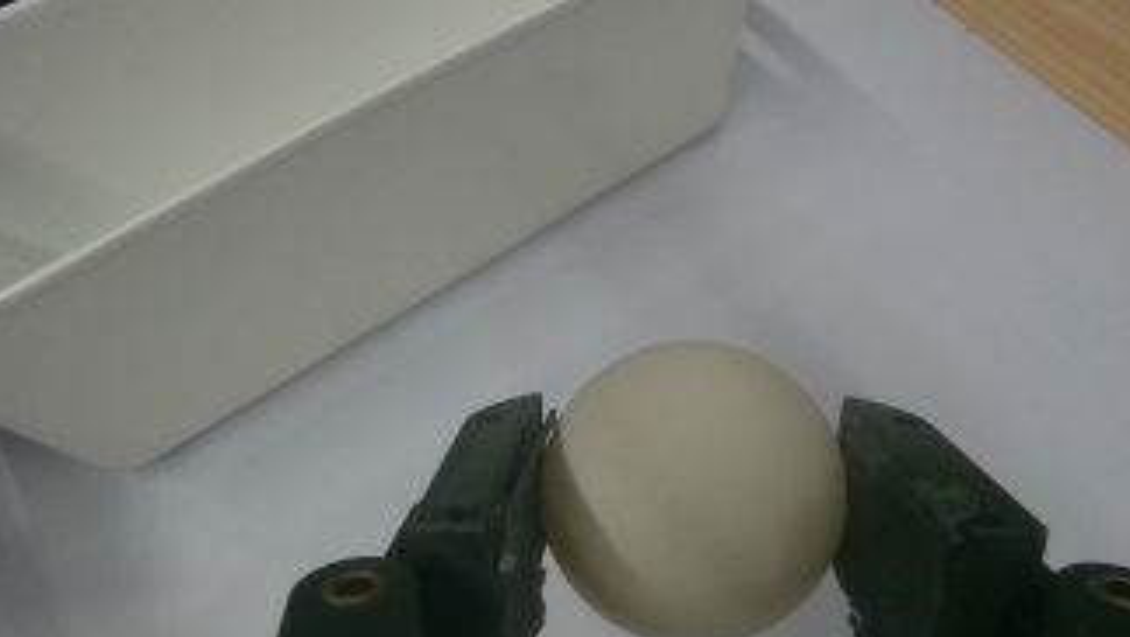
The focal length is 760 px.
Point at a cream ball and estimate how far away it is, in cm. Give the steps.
Position in the image: (697, 460)
Endpoints: (547, 493), (844, 493)
Span in pixels = 844 - 547 = 297 px
Physical span ≈ 3.7 cm
Distance from the camera = focal length * physical span / span in pixels = 760 * 3.7 / 297 = 9.5 cm
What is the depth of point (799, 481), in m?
0.091
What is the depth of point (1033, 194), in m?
0.285
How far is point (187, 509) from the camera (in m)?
0.250
